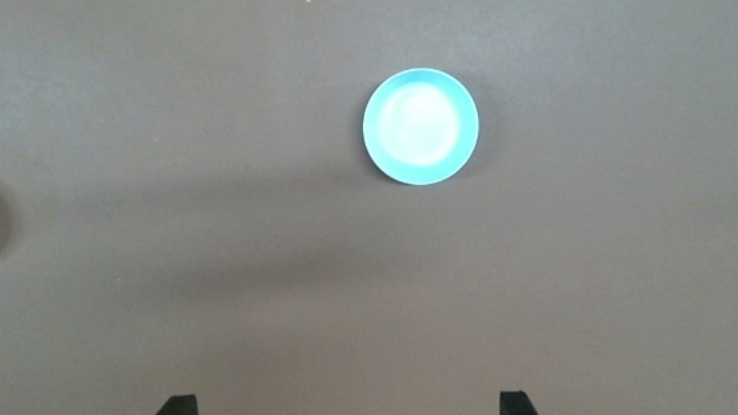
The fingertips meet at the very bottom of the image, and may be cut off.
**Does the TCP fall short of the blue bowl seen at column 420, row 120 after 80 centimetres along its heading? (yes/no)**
No.

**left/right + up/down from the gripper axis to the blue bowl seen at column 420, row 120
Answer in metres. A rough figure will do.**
It's 0.06 metres right and 0.12 metres up.

